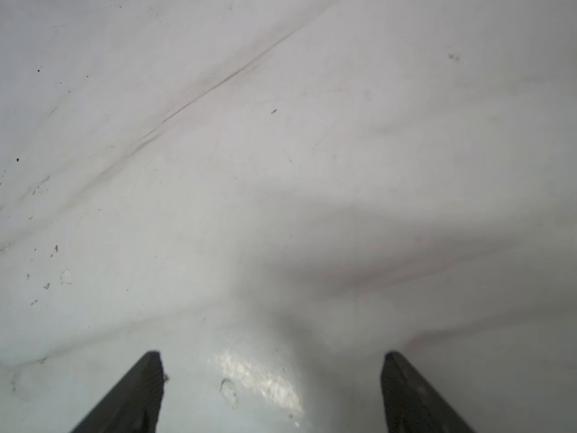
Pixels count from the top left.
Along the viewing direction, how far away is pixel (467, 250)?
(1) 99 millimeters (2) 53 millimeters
(1) 99 millimeters
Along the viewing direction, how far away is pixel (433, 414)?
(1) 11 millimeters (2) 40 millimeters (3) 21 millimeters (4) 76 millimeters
(4) 76 millimeters
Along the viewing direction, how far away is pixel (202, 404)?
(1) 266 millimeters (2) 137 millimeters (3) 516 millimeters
(2) 137 millimeters
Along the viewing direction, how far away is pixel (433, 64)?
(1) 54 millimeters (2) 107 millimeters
(2) 107 millimeters
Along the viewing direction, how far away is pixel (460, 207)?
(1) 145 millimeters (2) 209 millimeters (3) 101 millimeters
(3) 101 millimeters
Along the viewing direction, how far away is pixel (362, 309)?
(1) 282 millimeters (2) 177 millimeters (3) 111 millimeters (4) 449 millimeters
(3) 111 millimeters
